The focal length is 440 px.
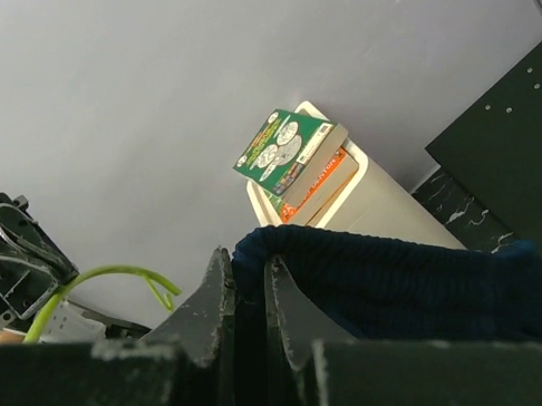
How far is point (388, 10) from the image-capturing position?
2.406 ft

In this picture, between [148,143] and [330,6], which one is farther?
[148,143]

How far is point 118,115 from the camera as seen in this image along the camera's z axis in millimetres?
735

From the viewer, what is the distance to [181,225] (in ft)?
2.850

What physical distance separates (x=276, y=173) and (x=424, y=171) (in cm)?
37.6

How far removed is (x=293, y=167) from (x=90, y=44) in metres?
0.376

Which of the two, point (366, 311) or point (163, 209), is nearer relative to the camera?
point (366, 311)

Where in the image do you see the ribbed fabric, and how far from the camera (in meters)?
(399, 284), 0.161 meters

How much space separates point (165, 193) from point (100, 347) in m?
0.815

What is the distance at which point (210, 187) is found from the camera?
0.838 metres

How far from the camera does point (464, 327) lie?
0.171 metres

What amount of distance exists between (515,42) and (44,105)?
0.842m

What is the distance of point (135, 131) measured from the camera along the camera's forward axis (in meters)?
0.754

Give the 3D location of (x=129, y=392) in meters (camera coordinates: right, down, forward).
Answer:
(-0.012, 0.016, 0.036)

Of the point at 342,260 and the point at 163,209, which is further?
the point at 163,209

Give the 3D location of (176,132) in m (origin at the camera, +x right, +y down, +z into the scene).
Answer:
(-0.168, -0.126, 0.770)

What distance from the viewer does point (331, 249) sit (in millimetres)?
149

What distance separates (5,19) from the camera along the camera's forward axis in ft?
2.070
